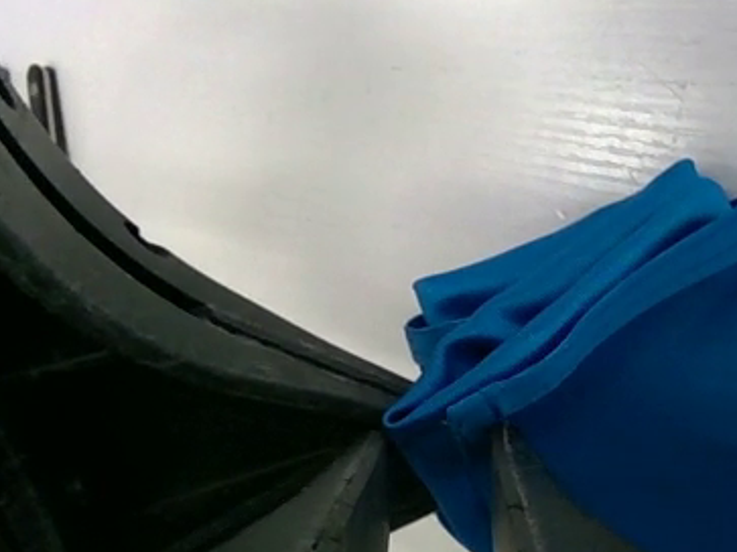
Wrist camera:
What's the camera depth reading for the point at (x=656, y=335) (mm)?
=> roughly 145 mm
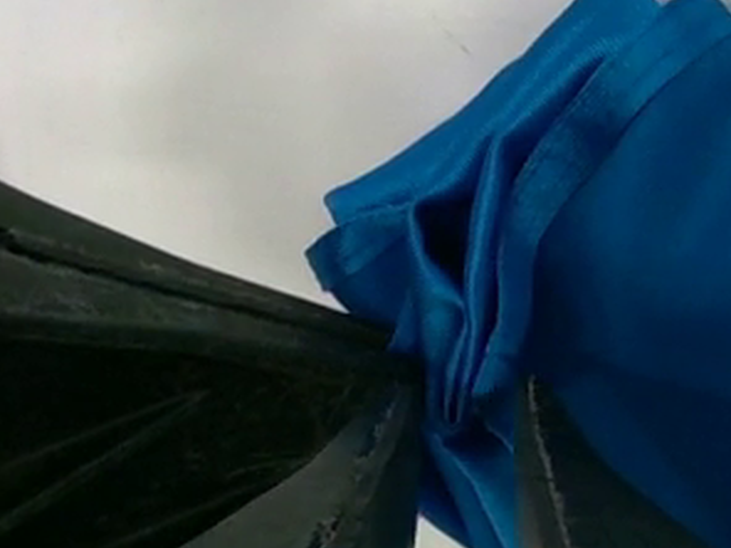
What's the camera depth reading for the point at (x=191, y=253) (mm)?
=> roughly 276 mm
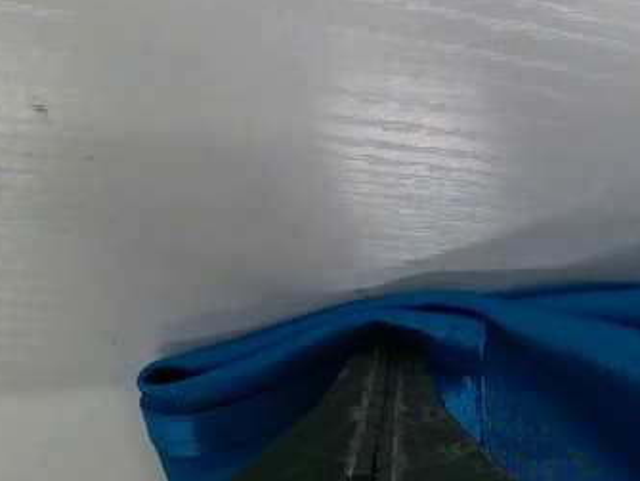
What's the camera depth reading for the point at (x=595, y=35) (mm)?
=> roughly 125 mm
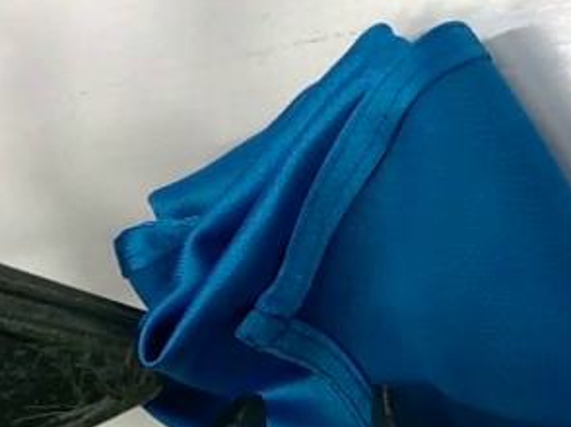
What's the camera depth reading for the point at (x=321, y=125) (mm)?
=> roughly 151 mm
